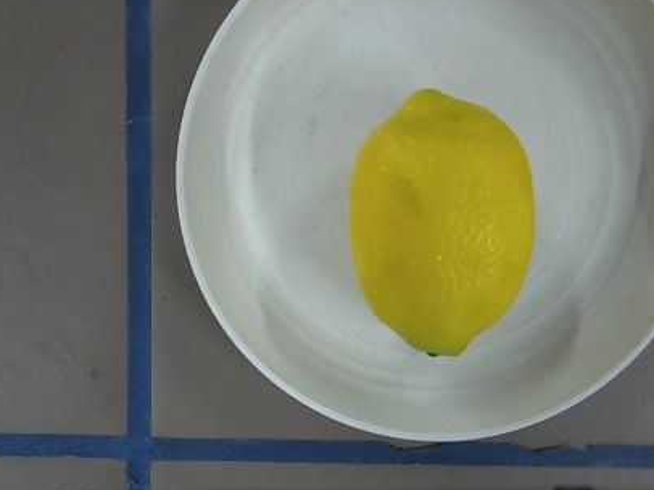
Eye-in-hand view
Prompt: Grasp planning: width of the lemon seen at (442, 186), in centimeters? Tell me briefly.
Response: The physical width of the lemon seen at (442, 186) comes out to 6.0 centimeters.

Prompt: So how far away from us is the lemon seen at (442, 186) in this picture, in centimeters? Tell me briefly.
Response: Along the camera's viewing axis, the lemon seen at (442, 186) is 23.8 centimeters out.

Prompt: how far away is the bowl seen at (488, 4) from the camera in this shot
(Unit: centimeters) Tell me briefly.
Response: The bowl seen at (488, 4) sits 29.1 centimeters from the camera.

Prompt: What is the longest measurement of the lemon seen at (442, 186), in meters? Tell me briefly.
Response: The longest measurement of the lemon seen at (442, 186) is around 0.089 meters.

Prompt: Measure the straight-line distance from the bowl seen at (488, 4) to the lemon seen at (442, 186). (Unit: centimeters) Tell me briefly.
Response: Going straight from the bowl seen at (488, 4) to the lemon seen at (442, 186) covers 9.6 centimeters.

